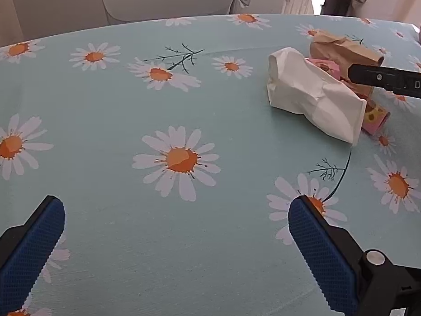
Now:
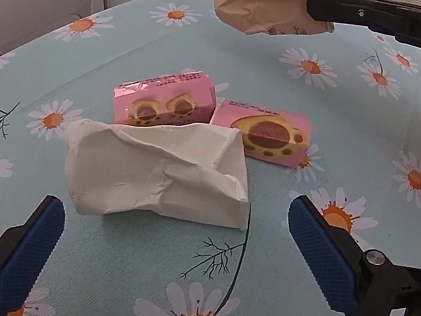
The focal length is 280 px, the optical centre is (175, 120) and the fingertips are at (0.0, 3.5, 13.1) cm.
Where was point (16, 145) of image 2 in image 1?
[203, 72]
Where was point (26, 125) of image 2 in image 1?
[211, 63]
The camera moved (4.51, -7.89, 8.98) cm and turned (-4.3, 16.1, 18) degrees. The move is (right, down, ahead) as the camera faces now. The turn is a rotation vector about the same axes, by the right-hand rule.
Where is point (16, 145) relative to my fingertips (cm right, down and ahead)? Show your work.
Same point in image 1: (203, 72)
Lens distortion: noticeable, but triangulation still works here
Without the rotation = (203, 72) rotated by (4.3, -16.1, -18) degrees = (104, 55)
Shift in y = 55 − 145 = -90 px
Pixels from centre = 55 − 120 = -65 px
Depth = (focal length × move down − pixels from centre × move ahead) / shift = (280 × (-7.89) − (-65) × 8.98) / (-90) = (-2209.2 − (-583.7)) / (-90) = -1625.5 / (-90) = 18.1 cm
Right of the camera ≈ -11.7 cm
Down from the camera ≈ 1.8 cm
From the fingertips = (right, down, depth) − fingertips = (-11.7, 1.8, 18.1) − (0.0, 3.5, 13.1) = (-11.7, -1.7, 5.0) cm
Between the fingers? no
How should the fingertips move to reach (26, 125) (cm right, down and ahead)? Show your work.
Same point in image 1: (211, 63)
Lens distortion: too large to triangulate
Depth ≈ 18.4 cm
Right of the camera ≈ -10.9 cm
Down from the camera ≈ 0.3 cm
From the fingertips = (right, down, depth) − fingertips = (-10.9, 0.3, 18.4) − (0.0, 3.5, 13.1) = (-10.9, -3.2, 5.3) cm
Between the fingers? no
